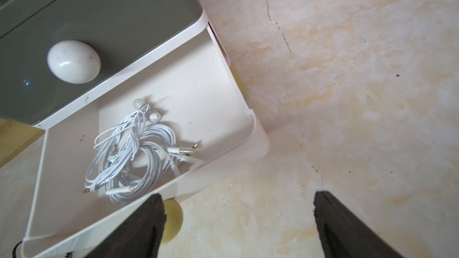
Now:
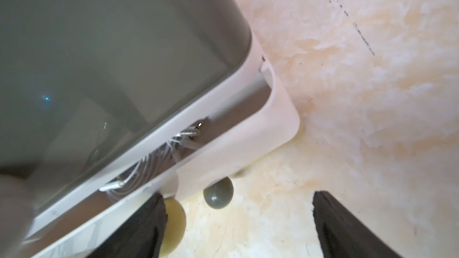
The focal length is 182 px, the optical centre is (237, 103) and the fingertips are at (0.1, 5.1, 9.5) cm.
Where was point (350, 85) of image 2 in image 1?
[276, 69]
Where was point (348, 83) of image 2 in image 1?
[275, 68]
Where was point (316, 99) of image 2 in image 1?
[256, 77]
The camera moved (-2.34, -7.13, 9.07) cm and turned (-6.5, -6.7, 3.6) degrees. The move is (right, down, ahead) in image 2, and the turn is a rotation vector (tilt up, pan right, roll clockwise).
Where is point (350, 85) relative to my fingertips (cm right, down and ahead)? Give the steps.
Same point in image 1: (276, 69)
Lens distortion: small
With the camera's turn undone = (276, 69) rotated by (6.5, 6.7, -3.6) degrees = (297, 42)
Disparity in x = 297 - 350 = -53 px
Pixels from centre = 297 - 237 = 60 px
Depth = (focal length * move right - pixels from centre * move ahead) / disparity = (182 * (-2.34) - 60 * 9.07) / (-53) = (-425.88 - 544.2) / (-53) = -970.08 / (-53) = 18.3 cm
Right of the camera = (x - centre x) * depth / focal length = (350 - 237) * 18.3 / 182 = 11.4 cm
Down from the camera = (y - centre y) * depth / focal length = (85 - 103) * 18.3 / 182 = -1.8 cm
Offset = (right, down, depth) - fingertips = (11.4, -1.8, 18.3) - (0.1, 5.1, 9.5) = (11.3, -6.9, 8.8) cm
Between the fingers? no
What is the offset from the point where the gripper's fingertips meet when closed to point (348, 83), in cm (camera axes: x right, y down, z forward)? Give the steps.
Same point in image 1: (275, 68)
Lens distortion: small
With the camera's turn undone = (275, 68) rotated by (6.5, 6.7, -3.6) degrees = (296, 41)
Disparity in x = 296 - 348 = -52 px
Pixels from centre = 296 - 237 = 59 px
Depth = (focal length * move right - pixels from centre * move ahead) / disparity = (182 * (-2.34) - 59 * 9.07) / (-52) = (-425.88 - 535.13) / (-52) = -961.01 / (-52) = 18.5 cm
Right of the camera: about 11.2 cm
Down from the camera: about -1.9 cm
Offset = (right, down, depth) - fingertips = (11.2, -1.9, 18.5) - (0.1, 5.1, 9.5) = (11.1, -7.0, 9.0) cm
Between the fingers? no
